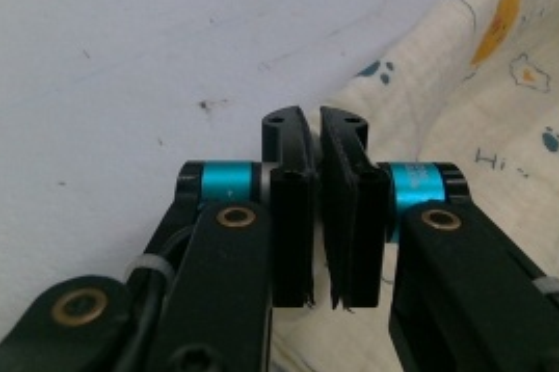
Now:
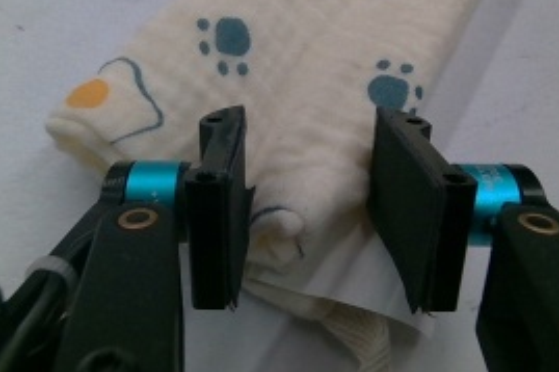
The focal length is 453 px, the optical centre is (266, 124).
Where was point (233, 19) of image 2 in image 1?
hidden
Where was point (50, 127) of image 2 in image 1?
hidden
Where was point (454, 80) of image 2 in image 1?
hidden
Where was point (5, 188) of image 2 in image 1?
hidden
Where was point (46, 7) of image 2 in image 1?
hidden
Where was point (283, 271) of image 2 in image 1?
out of view
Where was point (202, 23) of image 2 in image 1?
hidden
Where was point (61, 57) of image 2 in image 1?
hidden
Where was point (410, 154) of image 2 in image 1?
on the gripper
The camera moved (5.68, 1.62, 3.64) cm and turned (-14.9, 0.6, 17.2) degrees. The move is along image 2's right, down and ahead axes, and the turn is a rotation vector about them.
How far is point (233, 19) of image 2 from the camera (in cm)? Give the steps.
Match in image 1: hidden, so can't triangulate
Estimated depth ≈ 11.6 cm
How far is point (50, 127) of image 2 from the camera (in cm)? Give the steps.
Match in image 1: hidden, so can't triangulate
Estimated depth ≈ 9.3 cm
